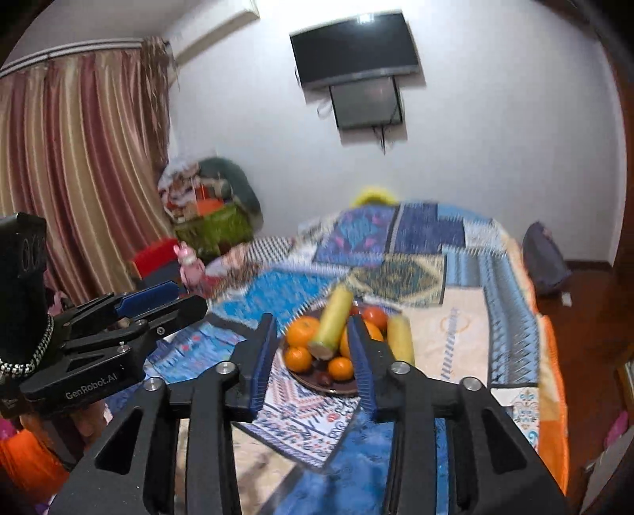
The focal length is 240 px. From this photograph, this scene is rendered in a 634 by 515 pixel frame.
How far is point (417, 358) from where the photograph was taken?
0.325 metres

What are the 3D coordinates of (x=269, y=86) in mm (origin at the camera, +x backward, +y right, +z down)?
(-1374, -281, -1243)

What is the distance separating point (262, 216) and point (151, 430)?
1.953 m

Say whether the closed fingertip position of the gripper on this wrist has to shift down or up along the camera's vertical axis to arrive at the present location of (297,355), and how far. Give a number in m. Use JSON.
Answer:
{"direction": "down", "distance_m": 0.091}

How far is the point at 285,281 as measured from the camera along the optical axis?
0.678m

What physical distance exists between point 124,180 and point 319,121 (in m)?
1.490

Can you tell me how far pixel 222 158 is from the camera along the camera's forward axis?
1.672m

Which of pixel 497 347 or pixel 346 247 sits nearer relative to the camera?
pixel 497 347

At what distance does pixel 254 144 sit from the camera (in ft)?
5.384

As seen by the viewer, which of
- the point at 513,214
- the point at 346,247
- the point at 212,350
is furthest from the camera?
the point at 513,214

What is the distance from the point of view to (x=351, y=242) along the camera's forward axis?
712mm

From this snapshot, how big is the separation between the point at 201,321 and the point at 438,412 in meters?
0.537

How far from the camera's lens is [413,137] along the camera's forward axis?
1228mm

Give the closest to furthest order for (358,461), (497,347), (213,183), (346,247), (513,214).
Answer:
(358,461), (497,347), (346,247), (513,214), (213,183)

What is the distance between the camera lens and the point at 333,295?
38.1 cm

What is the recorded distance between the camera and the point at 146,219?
61.82 inches

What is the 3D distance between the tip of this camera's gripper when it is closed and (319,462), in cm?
20.5

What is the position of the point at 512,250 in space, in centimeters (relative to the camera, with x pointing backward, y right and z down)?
(-53.2, 59.0, -3.9)

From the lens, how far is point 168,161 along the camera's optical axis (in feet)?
6.101

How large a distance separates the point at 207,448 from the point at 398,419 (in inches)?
2.18

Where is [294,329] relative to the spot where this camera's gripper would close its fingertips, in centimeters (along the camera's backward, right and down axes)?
(-23.9, -2.5, 6.6)

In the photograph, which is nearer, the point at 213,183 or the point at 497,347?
the point at 497,347

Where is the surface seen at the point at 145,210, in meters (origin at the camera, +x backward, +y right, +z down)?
(-1.550, -1.263, -0.404)

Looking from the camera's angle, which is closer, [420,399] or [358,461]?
[420,399]

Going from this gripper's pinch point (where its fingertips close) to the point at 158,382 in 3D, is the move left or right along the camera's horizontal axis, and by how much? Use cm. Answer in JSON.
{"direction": "left", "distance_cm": 5.2}

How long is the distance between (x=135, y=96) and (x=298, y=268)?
86.31 inches

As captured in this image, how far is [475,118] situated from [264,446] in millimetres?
1663
